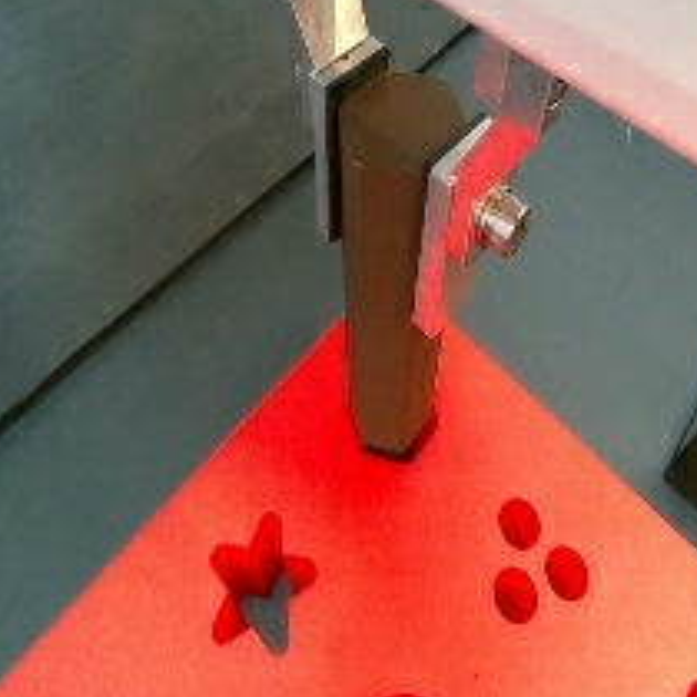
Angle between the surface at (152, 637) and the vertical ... 89 degrees
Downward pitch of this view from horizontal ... 54 degrees
